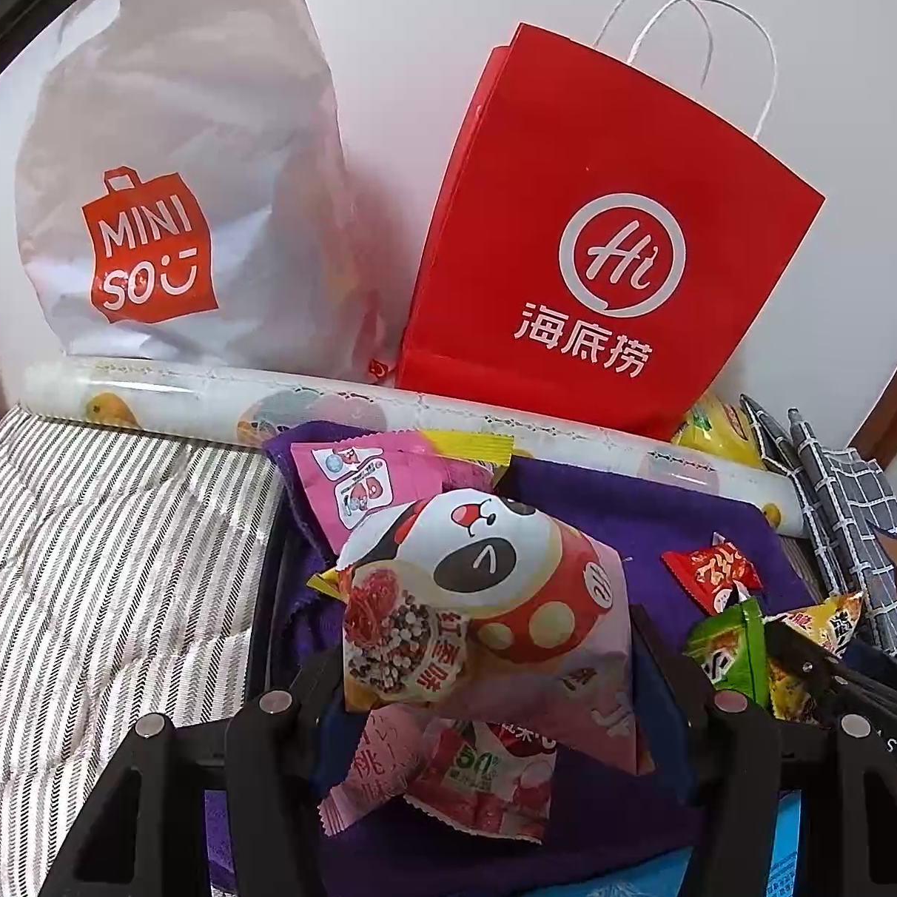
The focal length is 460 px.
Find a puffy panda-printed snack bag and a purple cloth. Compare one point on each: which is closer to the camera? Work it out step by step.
Puffy panda-printed snack bag: at (487, 610), depth ≈ 8.2 cm
Purple cloth: at (397, 858), depth ≈ 11.4 cm
Depths: 8.2 < 11.4
Closer: puffy panda-printed snack bag
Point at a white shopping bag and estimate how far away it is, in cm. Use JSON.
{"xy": [186, 210], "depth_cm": 15.1}
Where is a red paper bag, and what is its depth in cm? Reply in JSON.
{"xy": [610, 237], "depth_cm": 23.7}
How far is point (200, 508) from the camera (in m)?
0.198
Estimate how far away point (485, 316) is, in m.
0.269
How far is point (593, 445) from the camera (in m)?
0.281
